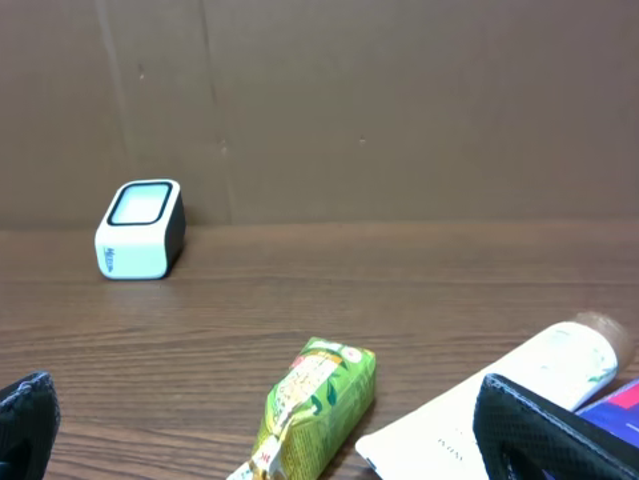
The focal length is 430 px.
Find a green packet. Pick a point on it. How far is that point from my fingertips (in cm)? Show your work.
Where the fingertips would meet: at (262, 396), depth ≈ 9.5 cm
Green packet: at (318, 400), depth ≈ 26.2 cm
Ahead = object depth − fingertip depth = 26.2 − 9.5 = 16.7 cm
Right of the fingertips ≈ 3.4 cm
Down from the fingertips ≈ 6.4 cm
Straight-line distance = √(ahead² + right² + down²) = √(16.7² + 3.4² + 6.4²) = 18.2 cm
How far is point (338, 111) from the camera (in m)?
0.560
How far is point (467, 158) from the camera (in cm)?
55.7
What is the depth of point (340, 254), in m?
0.540
